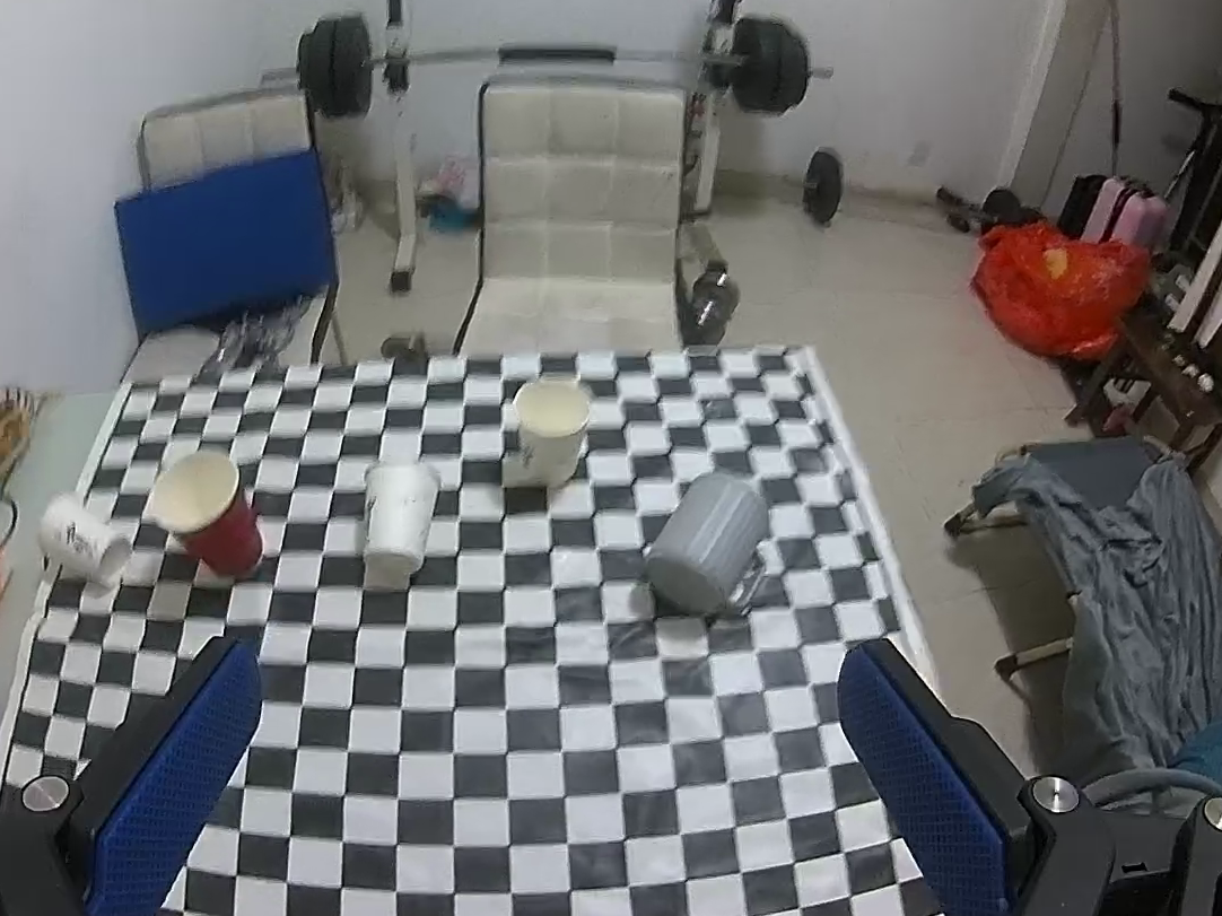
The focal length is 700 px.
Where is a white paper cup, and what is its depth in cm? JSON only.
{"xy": [399, 521], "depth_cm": 61.3}
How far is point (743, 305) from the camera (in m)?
2.12
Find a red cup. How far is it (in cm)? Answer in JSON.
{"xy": [209, 512], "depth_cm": 55.8}
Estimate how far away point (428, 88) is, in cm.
214.2
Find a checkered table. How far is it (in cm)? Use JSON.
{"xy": [508, 730], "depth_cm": 54.4}
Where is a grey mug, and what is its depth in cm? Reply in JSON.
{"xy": [703, 543], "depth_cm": 57.7}
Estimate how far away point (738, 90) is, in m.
1.94
